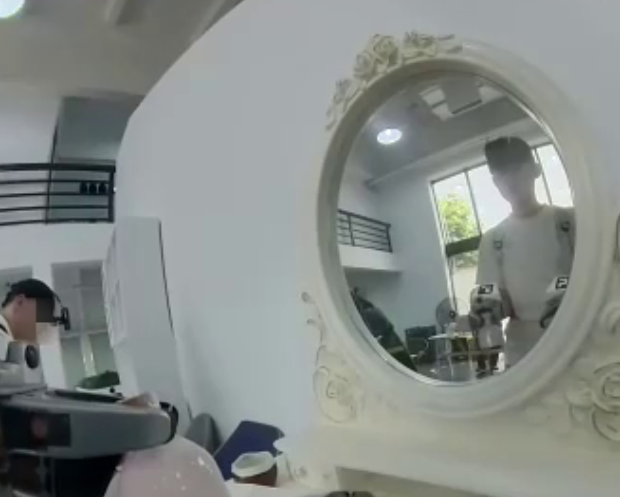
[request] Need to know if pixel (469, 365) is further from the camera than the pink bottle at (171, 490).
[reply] yes
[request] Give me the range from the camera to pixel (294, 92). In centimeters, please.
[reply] 76.5 centimeters
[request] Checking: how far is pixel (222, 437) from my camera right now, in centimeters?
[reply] 106.3 centimeters
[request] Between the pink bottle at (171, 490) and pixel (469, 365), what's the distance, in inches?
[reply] 17.0 inches
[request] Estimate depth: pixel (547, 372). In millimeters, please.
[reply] 271 millimeters
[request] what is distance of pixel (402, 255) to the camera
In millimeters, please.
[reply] 512 millimeters
